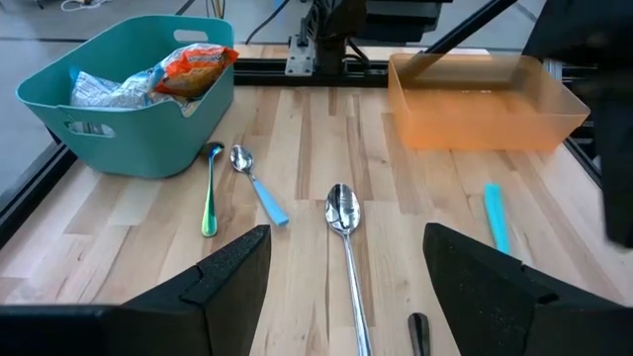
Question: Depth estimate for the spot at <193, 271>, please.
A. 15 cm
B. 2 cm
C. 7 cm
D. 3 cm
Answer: C

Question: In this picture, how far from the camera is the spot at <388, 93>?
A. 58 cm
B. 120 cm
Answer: A

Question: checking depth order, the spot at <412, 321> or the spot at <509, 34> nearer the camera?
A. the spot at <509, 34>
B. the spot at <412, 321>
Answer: B

